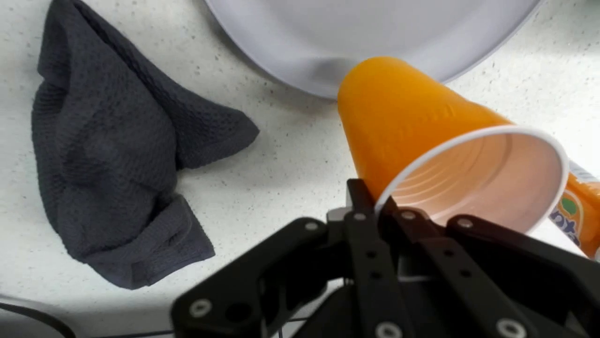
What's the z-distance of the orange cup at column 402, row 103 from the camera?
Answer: 0.160 m.
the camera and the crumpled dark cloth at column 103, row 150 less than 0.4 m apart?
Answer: yes
